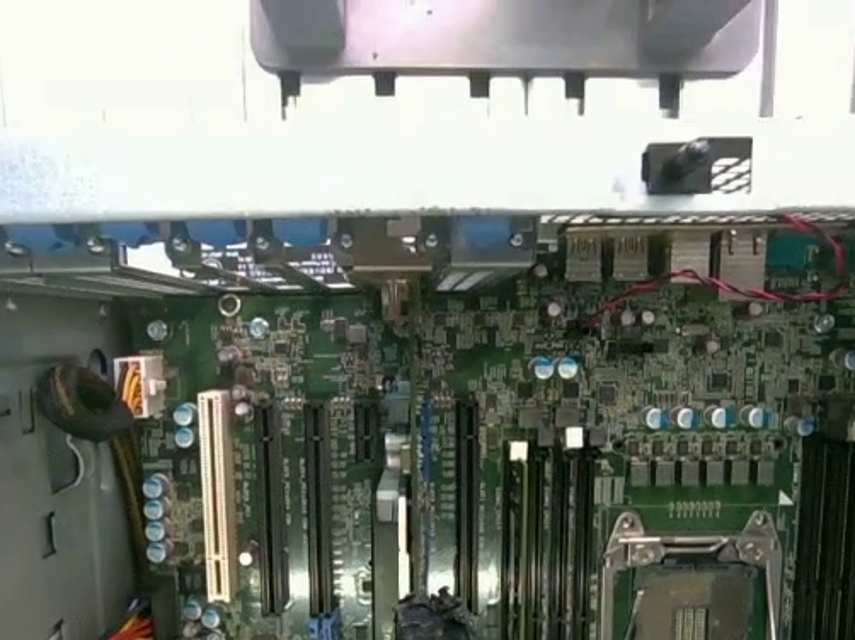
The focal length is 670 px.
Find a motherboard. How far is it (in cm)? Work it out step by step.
Position in the image: (556, 451)
Opposite edges: (147, 473), (803, 480)
Apparent size = sqrt((803 - 147)^2 + (480 - 473)^2) = 656 px
Actual size ≈ 27.3 cm
Depth = focal length * actual size / apparent size = 670 * 27.3 / 656 = 27.9 cm
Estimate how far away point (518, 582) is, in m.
0.281
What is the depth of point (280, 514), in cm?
27.9
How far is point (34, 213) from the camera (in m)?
0.121
